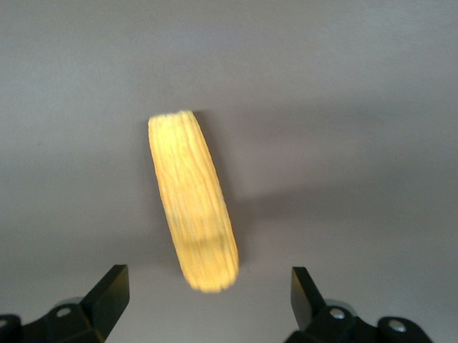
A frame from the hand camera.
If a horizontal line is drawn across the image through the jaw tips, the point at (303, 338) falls below it.
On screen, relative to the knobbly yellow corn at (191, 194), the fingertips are lower.
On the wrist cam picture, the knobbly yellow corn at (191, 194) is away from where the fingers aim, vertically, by 37 mm up.
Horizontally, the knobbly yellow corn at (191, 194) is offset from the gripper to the left.
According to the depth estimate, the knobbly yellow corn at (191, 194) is 212 mm from the camera.
